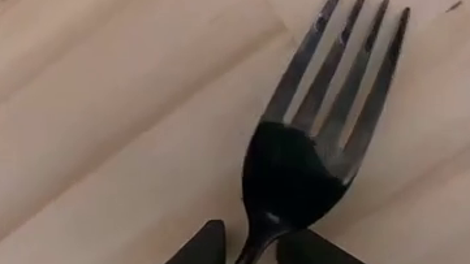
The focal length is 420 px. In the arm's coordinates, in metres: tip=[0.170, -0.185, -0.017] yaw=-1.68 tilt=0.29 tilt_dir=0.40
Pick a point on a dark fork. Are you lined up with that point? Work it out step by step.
Dark fork: pixel (301, 165)
Spot straight below the gripper: (258, 234)
Gap right in the picture ≈ 0.010 m
Gap up in the picture ≈ 0.019 m
Picture right, in the arm's axes = (cos(yaw), sin(yaw)) = (cos(-1.68), sin(-1.68)) = (-0.109, -0.994)
Picture up, in the arm's axes = (-sin(yaw), cos(yaw)) = (0.994, -0.109)
Move = gap right × picture right + gap up × picture up = 0.010 × (-0.109, -0.994) + 0.019 × (0.994, -0.109) = (0.018, -0.012) m
Goal = tip + move = (0.170, -0.185) + (0.018, -0.012) = (0.188, -0.197) m
Length of the move = √(0.018² + (-0.012)²) = 0.022 m
Lined up (within 0.02 m)? 0.022 ≥ 0.02, so no
